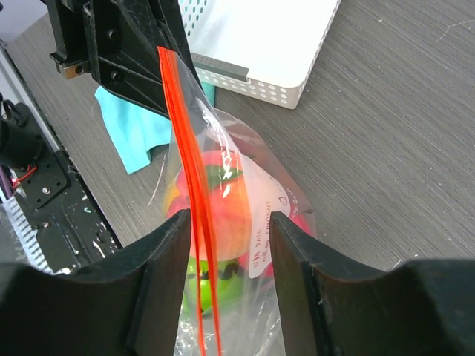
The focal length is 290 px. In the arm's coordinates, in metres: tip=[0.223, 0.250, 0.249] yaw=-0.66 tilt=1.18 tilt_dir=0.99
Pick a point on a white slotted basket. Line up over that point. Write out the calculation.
White slotted basket: pixel (254, 48)
Spot straight below the gripper: (242, 227)
Error right in the image ≈ -0.006 m, ignoring height (the point only appears right of the landing spot because of the viewpoint)
Error up in the image ≈ 0.299 m
Image right, in the arm's axes = (cos(yaw), sin(yaw)) = (cos(-0.66), sin(-0.66)) = (0.790, -0.613)
Image up, in the arm's axes = (-sin(yaw), cos(yaw)) = (0.613, 0.790)
Move = error right * image right + error up * image up = -0.006 * (0.790, -0.613) + 0.299 * (0.613, 0.790) = (0.179, 0.240) m
Target = tip + move = (0.223, 0.250) + (0.179, 0.240) = (0.402, 0.490) m
Distance to move = sqrt(0.179^2 + 0.240^2) = 0.299 m
Lined up to begin with (within 0.02 m)? 0.299 >= 0.02, so no
